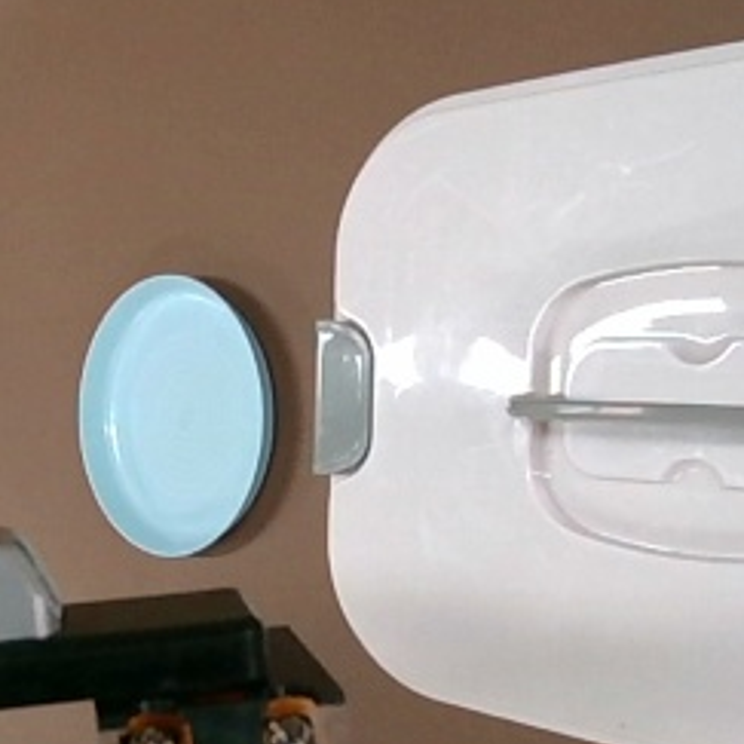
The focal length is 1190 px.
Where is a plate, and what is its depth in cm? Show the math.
Position in the image: (179, 378)
Edge pixels: (176, 277), (176, 555)
Apparent size = 555 - 277 = 278 px
Physical size ≈ 18.2 cm
Distance from the camera = focal length · physical size / apparent size = 1190 · 18.2 / 278 = 77.9 cm
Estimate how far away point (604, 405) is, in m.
0.403
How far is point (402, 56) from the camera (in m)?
0.657
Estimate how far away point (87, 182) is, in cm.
85.5
